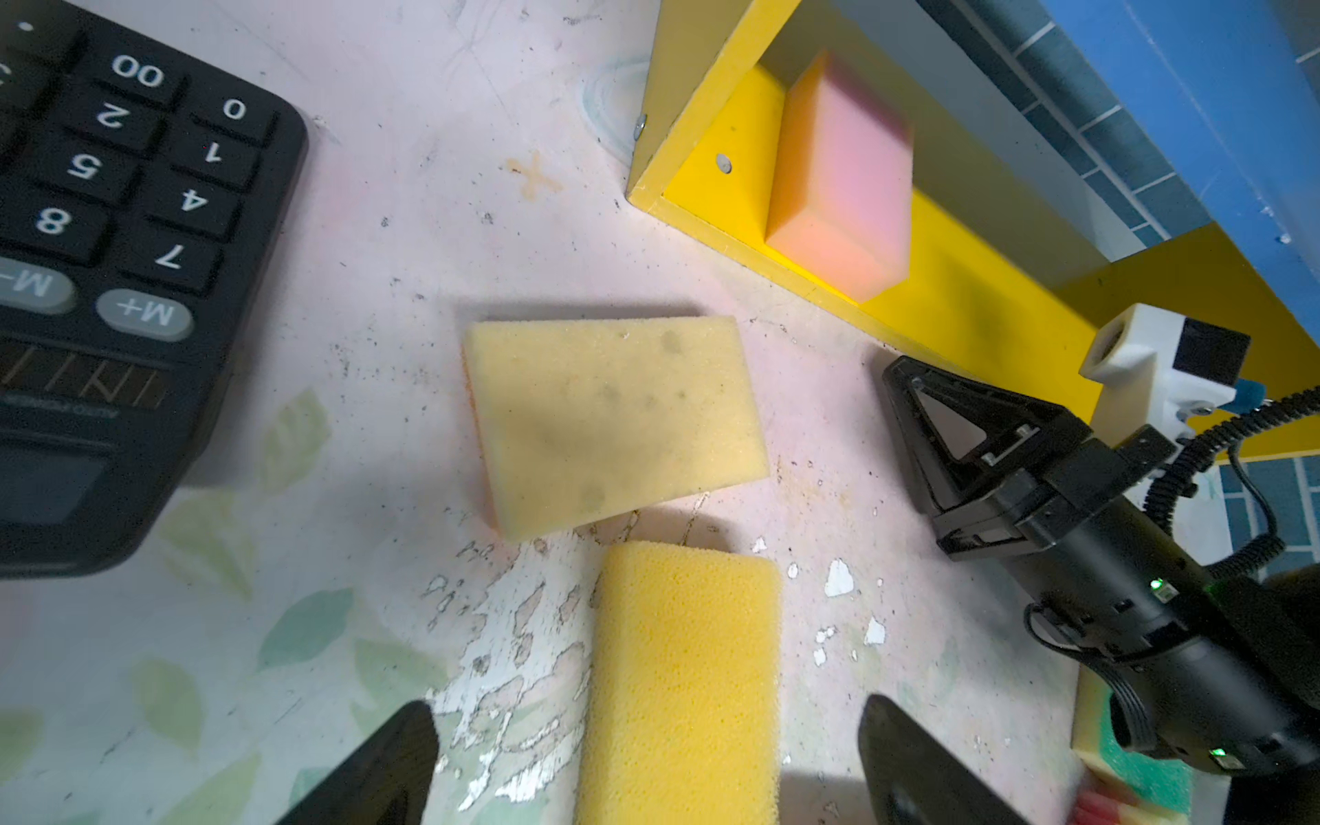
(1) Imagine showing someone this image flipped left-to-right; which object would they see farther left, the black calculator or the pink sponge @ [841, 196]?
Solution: the pink sponge
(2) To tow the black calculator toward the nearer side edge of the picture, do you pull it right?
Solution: no
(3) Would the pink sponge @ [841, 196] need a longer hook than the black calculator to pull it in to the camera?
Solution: yes
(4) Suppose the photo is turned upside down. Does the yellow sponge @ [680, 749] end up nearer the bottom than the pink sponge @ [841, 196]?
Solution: no
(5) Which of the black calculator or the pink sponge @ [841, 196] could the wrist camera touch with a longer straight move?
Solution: the pink sponge
